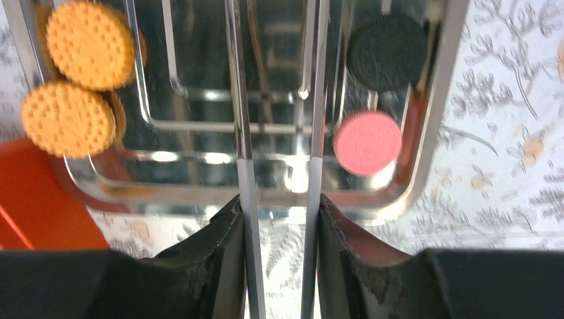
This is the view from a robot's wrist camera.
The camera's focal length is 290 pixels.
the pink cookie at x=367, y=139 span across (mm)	44
